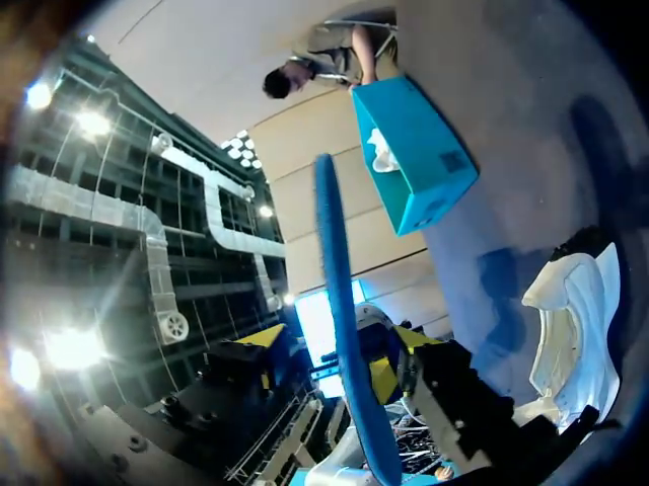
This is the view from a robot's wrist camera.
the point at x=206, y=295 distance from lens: 422.3 centimetres.
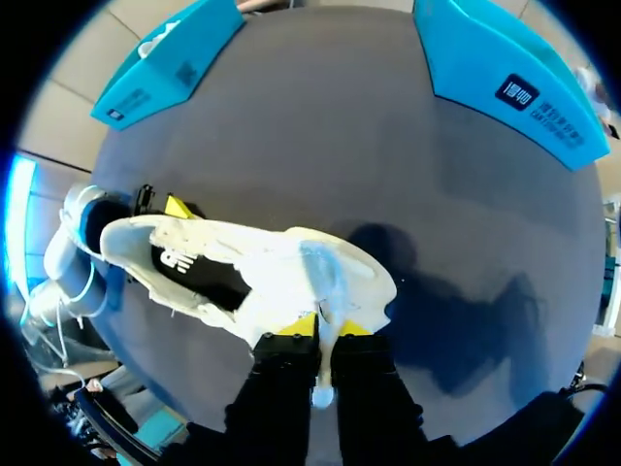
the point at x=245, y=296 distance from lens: 21.0 centimetres.
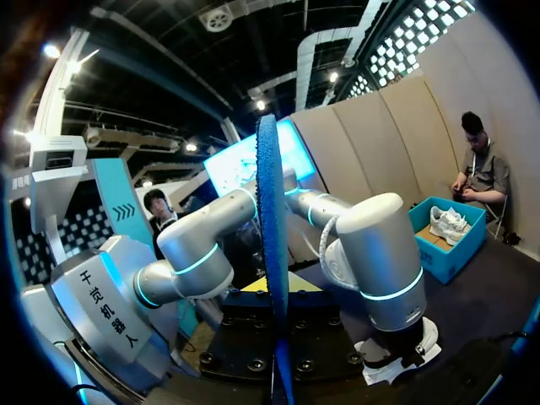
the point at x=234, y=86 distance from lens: 428.4 centimetres.
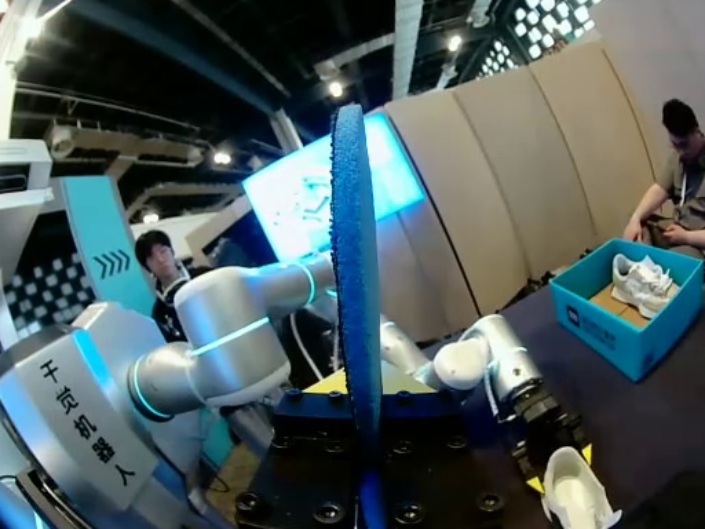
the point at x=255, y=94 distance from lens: 439.8 centimetres.
